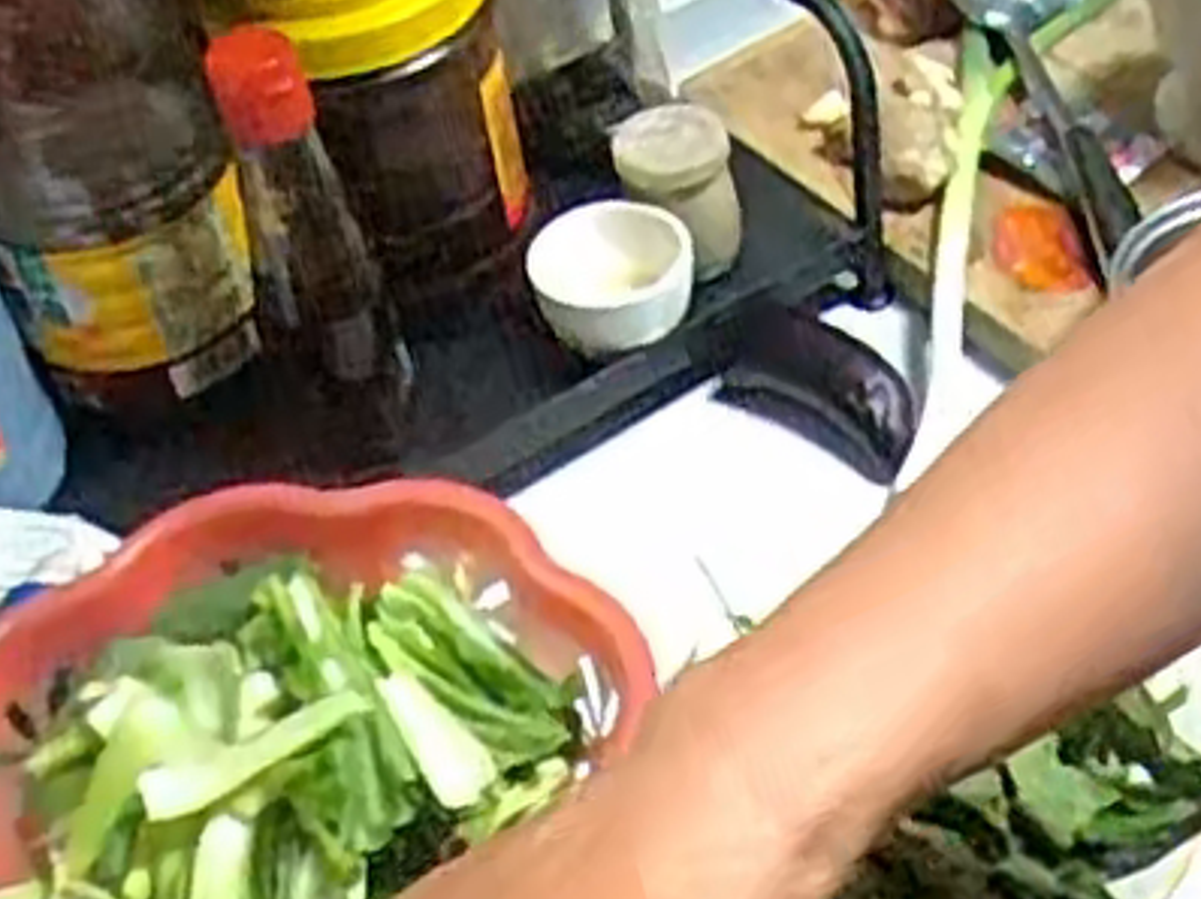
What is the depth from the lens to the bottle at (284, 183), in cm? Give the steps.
Edge pixels: (257, 24), (346, 388)
Real size across the view ~ 15.1 cm
Size in the image = sqrt((346 - 257)**2 + (388 - 24)**2) = 375 px
Focal length ~ 1720 px
Distance from the camera = focal length * real size / size in the image = 1720 * 15.1 / 375 = 69.3 cm
